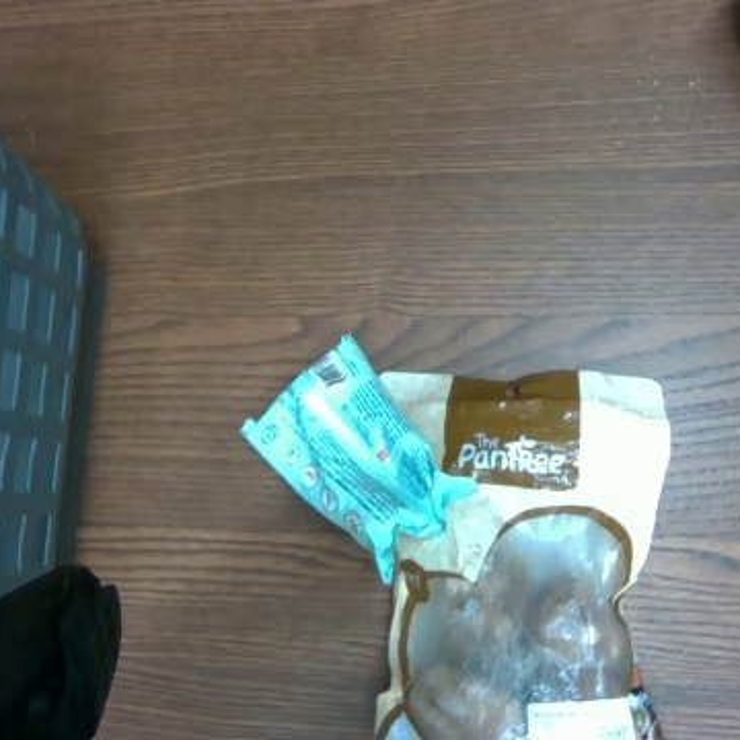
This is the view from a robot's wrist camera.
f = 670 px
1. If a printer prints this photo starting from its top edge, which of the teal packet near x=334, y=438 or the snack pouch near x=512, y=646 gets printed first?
the teal packet
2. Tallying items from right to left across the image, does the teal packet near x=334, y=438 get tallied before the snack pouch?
no
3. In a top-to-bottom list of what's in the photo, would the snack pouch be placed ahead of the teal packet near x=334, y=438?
no
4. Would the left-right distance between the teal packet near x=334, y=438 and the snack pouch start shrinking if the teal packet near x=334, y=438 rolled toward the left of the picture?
no
